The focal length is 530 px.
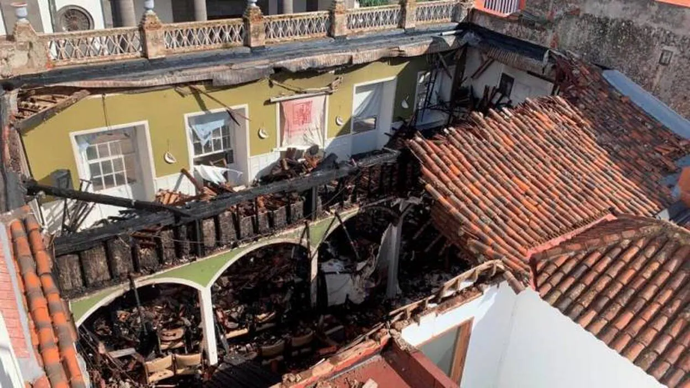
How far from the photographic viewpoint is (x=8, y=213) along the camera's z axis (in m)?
7.25

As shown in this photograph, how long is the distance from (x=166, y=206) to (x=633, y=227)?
9.02m

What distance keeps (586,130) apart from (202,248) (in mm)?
10141

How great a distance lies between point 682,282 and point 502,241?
2968 millimetres

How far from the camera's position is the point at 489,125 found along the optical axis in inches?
512

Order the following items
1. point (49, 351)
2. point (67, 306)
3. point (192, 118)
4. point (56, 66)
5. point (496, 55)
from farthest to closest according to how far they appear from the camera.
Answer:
point (496, 55)
point (192, 118)
point (56, 66)
point (67, 306)
point (49, 351)

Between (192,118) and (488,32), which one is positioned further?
(488,32)

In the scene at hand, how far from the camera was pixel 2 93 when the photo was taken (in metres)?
12.6

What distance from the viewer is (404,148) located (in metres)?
14.2

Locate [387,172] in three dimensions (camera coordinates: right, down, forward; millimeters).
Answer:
(1123, -580, 14070)

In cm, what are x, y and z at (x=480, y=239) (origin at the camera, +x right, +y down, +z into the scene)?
(260, 86, 1016)

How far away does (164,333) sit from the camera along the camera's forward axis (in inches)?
577

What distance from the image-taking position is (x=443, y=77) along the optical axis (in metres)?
21.7

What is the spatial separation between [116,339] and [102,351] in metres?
1.97

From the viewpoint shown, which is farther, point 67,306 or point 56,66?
point 56,66

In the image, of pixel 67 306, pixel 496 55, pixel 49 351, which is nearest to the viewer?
pixel 49 351

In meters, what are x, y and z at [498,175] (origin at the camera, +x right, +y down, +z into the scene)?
(3.40, -0.41, 11.74)

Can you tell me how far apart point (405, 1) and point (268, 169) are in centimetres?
777

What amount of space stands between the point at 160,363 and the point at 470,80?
15875 millimetres

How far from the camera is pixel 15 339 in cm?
543

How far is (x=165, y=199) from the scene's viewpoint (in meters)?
16.2

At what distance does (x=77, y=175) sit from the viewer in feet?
49.5
